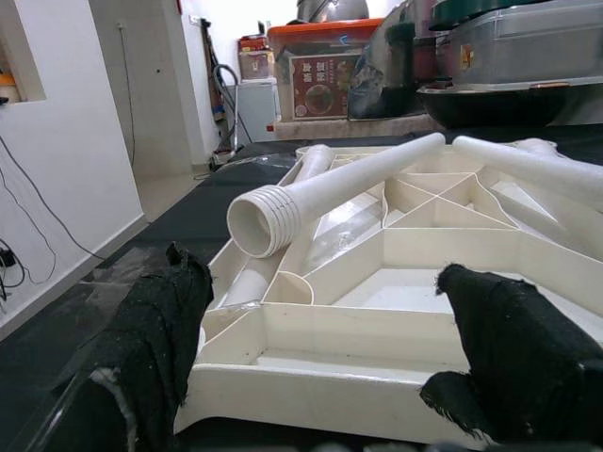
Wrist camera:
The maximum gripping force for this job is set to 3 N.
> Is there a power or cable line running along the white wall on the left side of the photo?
Yes, a dark cable runs along the white wall on the left.
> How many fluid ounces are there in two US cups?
16 US fluid ounces
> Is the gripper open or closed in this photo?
The gripper is open.
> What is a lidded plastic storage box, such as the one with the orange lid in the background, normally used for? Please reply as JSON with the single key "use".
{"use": "storing and protecting household items"}
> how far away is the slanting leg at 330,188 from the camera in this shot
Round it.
0.34 m
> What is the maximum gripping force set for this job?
The maximum gripping force is set to 3 N.
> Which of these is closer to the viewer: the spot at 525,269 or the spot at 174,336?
the spot at 174,336
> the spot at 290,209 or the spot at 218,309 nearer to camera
the spot at 218,309
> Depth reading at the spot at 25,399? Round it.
0.21 m
